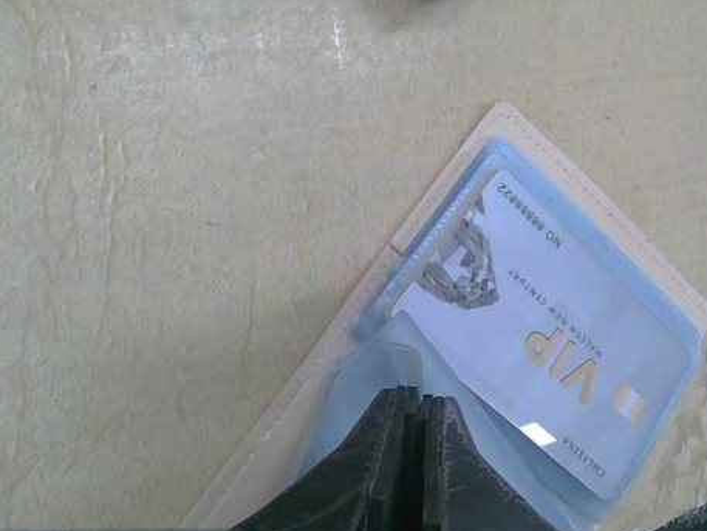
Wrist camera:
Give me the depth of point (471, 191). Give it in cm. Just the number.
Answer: 18.6
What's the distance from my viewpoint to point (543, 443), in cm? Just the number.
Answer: 18.0
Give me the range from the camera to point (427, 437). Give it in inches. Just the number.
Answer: 4.4
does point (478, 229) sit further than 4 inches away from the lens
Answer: Yes.
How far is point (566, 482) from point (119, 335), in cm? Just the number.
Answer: 12.6
